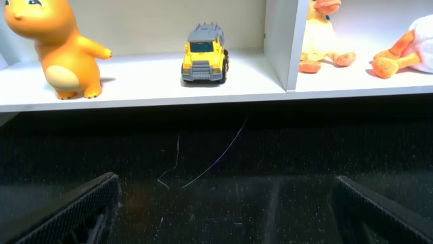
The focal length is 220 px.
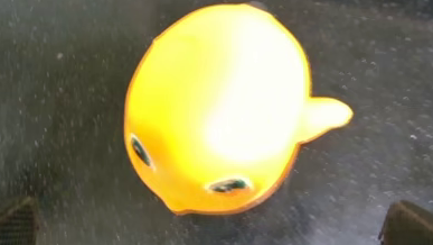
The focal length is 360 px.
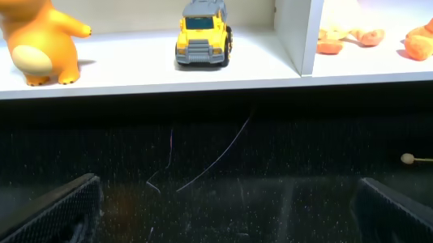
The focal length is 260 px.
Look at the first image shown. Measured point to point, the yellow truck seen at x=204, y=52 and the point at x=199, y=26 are 5.3 centimetres apart.
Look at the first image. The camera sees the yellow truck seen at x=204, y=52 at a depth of 31.0 centimetres.
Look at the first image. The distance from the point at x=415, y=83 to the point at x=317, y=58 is 13.3 centimetres.
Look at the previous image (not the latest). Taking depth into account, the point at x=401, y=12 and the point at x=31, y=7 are 26.9 centimetres apart.
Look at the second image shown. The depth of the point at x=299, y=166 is 22.7 centimetres.
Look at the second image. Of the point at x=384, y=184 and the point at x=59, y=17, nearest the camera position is the point at x=384, y=184.
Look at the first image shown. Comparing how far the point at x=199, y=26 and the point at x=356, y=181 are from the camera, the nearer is the point at x=356, y=181.
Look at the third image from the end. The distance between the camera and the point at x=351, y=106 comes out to 44.0 centimetres.
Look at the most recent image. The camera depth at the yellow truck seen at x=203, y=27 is 30.6 centimetres.
